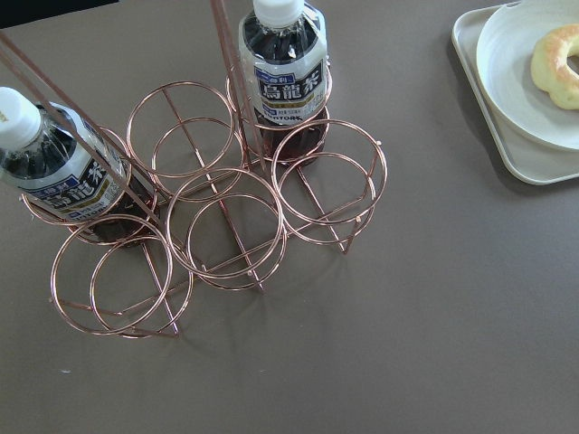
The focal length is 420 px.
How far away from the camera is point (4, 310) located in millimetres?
406

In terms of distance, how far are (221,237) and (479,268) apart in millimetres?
254

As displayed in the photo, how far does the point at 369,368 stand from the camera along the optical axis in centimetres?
38.0

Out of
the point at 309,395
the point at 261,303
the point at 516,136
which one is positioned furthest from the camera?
the point at 516,136

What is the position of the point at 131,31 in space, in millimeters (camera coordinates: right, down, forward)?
(-190, -226, 504)

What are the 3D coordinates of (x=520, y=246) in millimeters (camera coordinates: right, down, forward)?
(225, 26, 410)

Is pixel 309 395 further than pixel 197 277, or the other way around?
pixel 197 277

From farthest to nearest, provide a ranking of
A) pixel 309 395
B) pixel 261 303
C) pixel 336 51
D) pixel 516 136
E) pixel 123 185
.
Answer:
1. pixel 336 51
2. pixel 516 136
3. pixel 261 303
4. pixel 309 395
5. pixel 123 185

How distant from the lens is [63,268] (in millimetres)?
418

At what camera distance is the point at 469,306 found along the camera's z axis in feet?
1.293

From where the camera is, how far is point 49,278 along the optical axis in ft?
1.361

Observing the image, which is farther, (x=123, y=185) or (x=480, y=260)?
(x=480, y=260)

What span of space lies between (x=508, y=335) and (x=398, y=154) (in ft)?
0.670

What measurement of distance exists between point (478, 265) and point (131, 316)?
336mm

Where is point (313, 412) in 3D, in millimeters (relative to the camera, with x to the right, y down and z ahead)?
(21, 170, 370)

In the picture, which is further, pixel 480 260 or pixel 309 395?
pixel 480 260

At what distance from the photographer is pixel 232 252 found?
417 mm

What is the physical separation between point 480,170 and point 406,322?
0.580 feet

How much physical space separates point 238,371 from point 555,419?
0.281 metres

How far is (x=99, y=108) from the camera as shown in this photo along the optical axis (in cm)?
47.3

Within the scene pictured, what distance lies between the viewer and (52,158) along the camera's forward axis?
0.852ft

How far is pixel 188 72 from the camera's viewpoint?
19.05 inches
